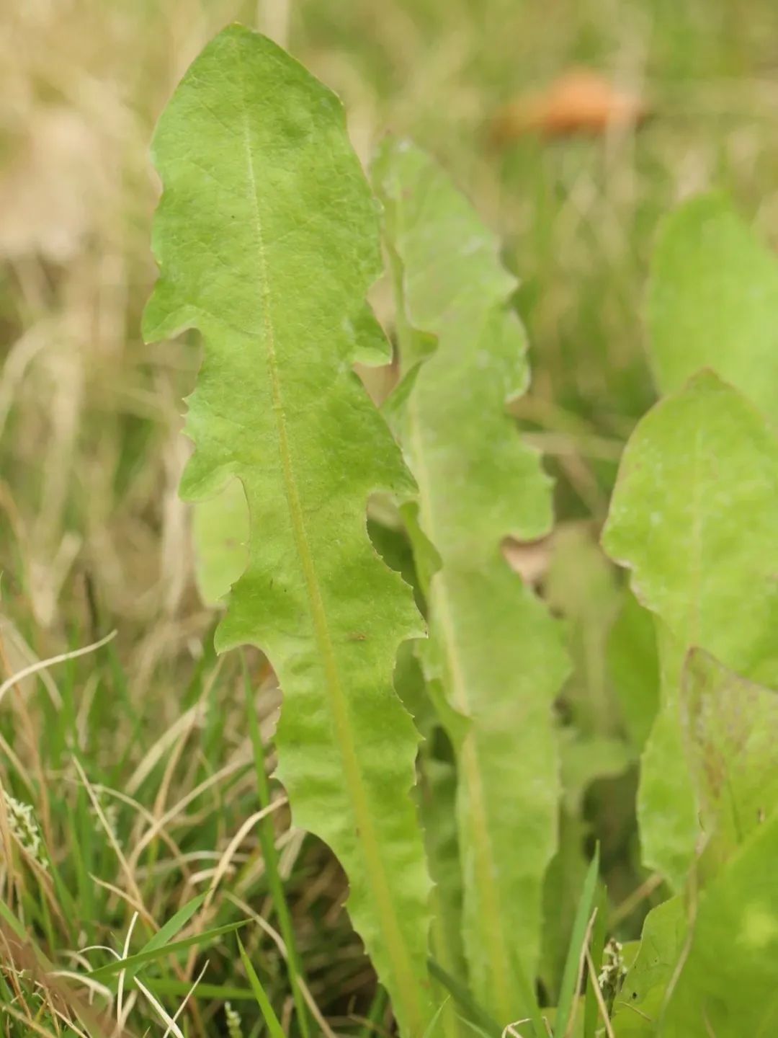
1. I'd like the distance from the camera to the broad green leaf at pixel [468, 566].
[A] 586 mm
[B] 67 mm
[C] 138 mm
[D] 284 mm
[D]
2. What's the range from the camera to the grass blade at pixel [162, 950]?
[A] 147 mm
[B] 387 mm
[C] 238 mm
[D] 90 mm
[C]
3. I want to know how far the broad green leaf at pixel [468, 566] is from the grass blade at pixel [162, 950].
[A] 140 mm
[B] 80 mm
[B]
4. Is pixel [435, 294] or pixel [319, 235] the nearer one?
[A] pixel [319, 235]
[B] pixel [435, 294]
[A]
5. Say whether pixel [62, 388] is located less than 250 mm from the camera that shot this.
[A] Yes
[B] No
[B]
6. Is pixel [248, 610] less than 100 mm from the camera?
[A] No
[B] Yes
[A]
